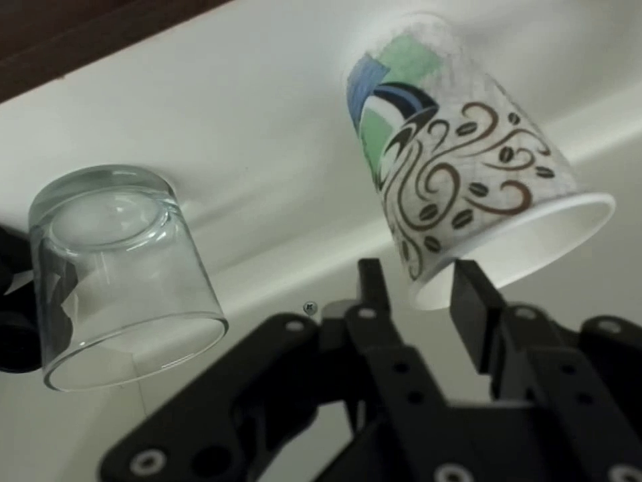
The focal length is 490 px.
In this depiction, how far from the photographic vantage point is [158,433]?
86mm

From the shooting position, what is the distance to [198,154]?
0.815 feet

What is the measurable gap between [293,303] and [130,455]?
375 millimetres

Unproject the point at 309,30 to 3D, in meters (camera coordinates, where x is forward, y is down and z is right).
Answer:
(0.207, -0.089, -0.005)

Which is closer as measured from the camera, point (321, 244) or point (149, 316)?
point (149, 316)

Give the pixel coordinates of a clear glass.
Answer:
(124,281)

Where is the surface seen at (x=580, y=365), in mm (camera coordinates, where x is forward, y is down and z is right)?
(97, 25, 52)

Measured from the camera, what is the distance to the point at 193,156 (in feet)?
0.82

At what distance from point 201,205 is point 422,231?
155mm

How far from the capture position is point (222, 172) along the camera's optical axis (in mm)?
271

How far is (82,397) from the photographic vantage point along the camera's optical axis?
1.214 ft

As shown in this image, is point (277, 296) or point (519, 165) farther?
point (277, 296)

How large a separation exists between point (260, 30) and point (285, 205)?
149mm

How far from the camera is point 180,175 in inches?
10.17

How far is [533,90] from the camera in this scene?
0.33 m

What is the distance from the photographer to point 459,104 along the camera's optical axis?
0.20 m

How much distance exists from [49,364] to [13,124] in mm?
94

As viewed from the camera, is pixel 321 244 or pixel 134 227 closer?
pixel 134 227
